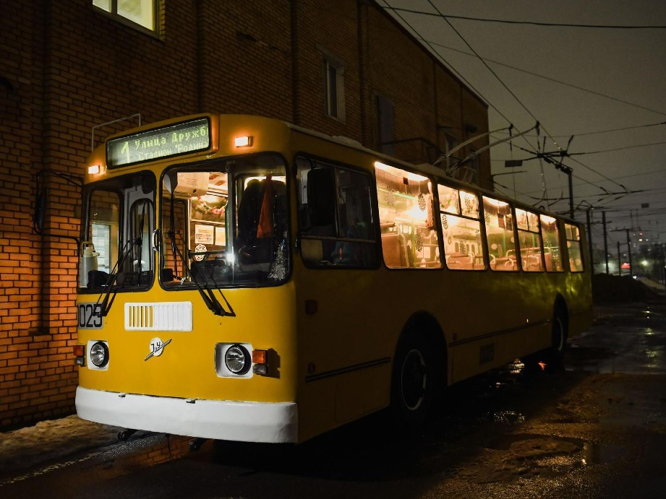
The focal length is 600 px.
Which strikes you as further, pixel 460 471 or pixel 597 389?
pixel 597 389

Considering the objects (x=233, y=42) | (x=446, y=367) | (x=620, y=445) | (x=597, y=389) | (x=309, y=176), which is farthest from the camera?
(x=233, y=42)

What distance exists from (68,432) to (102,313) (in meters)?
1.98

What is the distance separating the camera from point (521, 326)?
29.6ft

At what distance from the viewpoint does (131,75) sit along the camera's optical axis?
851 cm

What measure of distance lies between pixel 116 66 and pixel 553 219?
8248mm

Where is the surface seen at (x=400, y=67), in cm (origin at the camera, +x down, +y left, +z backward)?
(-525, -194, -1728)

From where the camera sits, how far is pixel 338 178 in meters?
5.24

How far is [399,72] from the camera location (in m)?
17.2

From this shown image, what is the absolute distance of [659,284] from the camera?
253 ft

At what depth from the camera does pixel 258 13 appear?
11.2m

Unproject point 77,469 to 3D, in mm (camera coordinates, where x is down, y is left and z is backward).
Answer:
(1909, 2215, -5209)

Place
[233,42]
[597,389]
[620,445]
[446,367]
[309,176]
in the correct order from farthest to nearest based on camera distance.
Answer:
[233,42] → [597,389] → [446,367] → [620,445] → [309,176]

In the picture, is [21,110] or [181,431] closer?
[181,431]

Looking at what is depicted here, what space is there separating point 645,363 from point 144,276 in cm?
930

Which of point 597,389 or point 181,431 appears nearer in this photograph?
point 181,431

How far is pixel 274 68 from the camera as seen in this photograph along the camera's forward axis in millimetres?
11599

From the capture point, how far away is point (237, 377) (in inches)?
175

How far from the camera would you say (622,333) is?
1696 cm

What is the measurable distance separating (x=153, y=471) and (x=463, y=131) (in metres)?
19.1

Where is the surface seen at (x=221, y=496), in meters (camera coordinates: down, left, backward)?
(1.80, 0.81, -4.39)

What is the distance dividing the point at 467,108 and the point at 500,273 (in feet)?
51.5

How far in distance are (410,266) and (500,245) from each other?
2.86m
